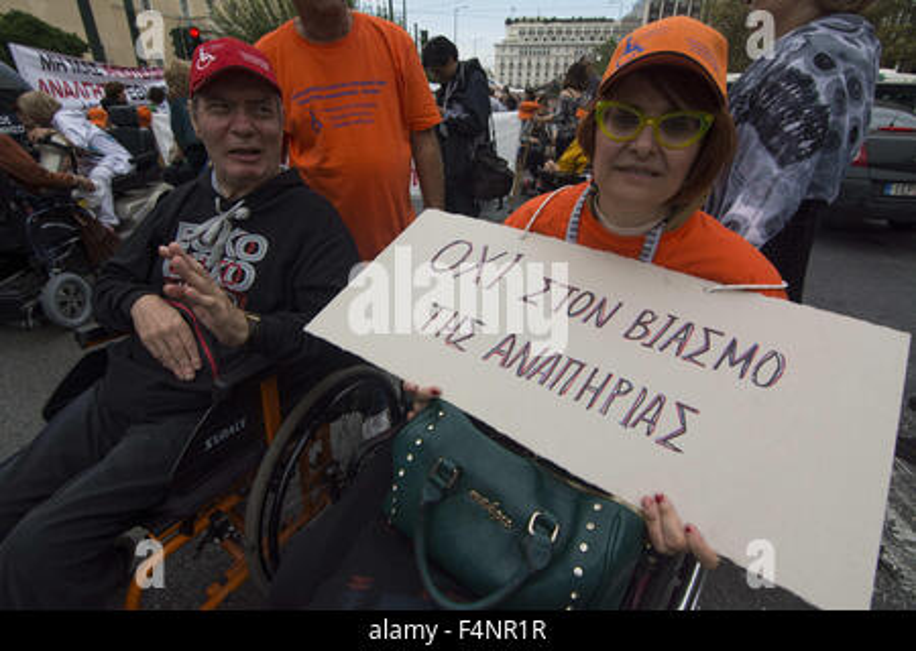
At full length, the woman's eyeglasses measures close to 0.148 m.
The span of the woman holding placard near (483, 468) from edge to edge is 0.452 m.
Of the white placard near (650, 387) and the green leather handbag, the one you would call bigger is the white placard.
